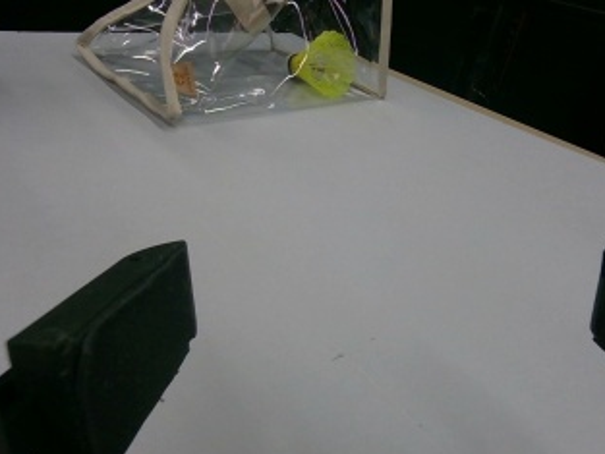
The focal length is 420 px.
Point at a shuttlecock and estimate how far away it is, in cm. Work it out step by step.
Location: (321, 64)
Edges: (311, 84), (344, 37)
Apparent size = √((344 - 311)² + (84 - 37)²) = 57 px
Physical size ≈ 6.3 cm
Distance = focal length × physical size / apparent size = 420 × 6.3 / 57 = 46.4 cm
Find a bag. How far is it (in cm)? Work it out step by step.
Location: (205, 56)
Edges: (86, 60), (387, 60)
Apparent size = 387 - 86 = 301 px
Physical size ≈ 30.0 cm
Distance = focal length × physical size / apparent size = 420 × 30.0 / 301 = 41.9 cm
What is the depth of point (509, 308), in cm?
21.8
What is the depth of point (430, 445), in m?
0.151
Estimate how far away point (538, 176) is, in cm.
36.7
